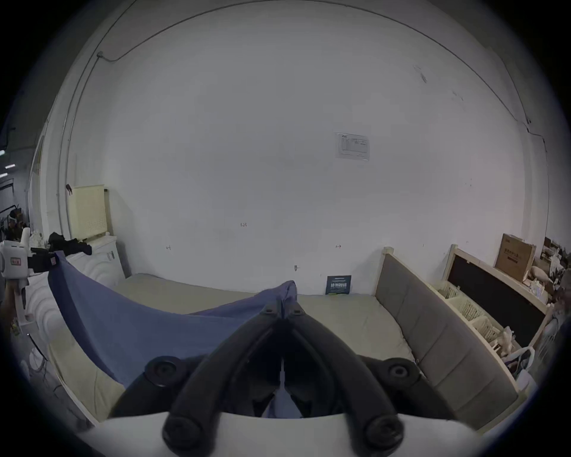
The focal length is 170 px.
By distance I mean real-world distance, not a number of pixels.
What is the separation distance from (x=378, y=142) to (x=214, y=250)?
4.308ft

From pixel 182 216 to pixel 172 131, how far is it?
0.635 metres

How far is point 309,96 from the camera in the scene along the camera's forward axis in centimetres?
84.0

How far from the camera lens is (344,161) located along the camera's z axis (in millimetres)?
937

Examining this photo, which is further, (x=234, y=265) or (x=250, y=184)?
(x=234, y=265)

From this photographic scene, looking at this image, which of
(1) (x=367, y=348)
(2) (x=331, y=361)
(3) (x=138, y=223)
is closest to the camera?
(2) (x=331, y=361)

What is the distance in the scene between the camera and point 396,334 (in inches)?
24.31

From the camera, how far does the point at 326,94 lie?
83.0cm

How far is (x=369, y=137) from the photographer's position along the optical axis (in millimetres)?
889

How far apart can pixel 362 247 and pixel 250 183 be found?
2.731 ft

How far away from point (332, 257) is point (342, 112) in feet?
3.108

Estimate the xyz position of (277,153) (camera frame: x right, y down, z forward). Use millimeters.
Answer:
(-50, -445, 941)

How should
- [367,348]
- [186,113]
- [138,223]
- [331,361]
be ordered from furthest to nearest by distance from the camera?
[138,223] → [186,113] → [367,348] → [331,361]

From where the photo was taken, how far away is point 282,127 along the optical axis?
90.0 cm

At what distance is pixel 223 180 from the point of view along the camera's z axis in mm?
986

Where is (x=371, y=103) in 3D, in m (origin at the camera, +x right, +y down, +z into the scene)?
(0.567, -0.830, 0.825)

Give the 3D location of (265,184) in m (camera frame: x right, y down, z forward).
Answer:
(-0.123, -0.266, 0.986)

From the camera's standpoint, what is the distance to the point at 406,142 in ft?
2.868

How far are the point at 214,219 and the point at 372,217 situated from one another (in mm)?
1029

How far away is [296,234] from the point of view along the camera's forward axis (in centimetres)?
104.8

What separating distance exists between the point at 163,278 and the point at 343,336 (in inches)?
56.09

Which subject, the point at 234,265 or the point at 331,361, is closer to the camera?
the point at 331,361
